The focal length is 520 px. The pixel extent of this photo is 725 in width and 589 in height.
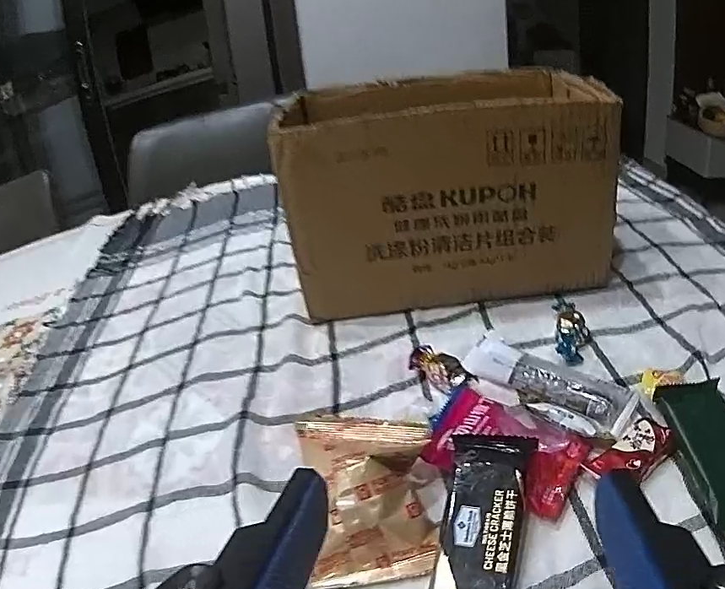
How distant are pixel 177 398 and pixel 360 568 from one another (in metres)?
0.20

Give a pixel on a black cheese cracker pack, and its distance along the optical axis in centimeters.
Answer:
(480,530), 20.0 centimeters

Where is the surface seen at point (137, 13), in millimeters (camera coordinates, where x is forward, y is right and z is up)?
(3152, -1724, 2046)

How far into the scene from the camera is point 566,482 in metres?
0.22

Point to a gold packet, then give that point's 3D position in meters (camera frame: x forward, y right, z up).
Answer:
(365, 495), at (0.213, 0.000, -0.086)

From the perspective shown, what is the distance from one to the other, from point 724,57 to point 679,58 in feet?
0.88

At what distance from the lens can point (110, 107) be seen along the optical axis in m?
3.17

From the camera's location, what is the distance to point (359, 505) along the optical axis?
21.1cm

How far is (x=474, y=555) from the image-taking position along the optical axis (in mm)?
194

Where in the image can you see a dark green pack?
(716, 462)

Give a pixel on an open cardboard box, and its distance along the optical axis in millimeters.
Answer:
[446,185], 327 millimeters

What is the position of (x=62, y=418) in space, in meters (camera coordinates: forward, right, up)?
(0.353, -0.242, -0.088)

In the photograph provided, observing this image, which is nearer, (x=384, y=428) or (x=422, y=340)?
(x=384, y=428)

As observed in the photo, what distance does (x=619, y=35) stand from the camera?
100.36 inches

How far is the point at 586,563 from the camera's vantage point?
190 millimetres

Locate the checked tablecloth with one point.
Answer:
(171,320)

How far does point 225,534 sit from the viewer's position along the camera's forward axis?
242mm

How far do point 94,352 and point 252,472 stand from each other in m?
0.24

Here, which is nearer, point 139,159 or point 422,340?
point 422,340

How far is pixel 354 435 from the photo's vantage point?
0.24 meters

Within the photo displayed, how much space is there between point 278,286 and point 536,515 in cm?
30.9

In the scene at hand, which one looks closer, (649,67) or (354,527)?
(354,527)
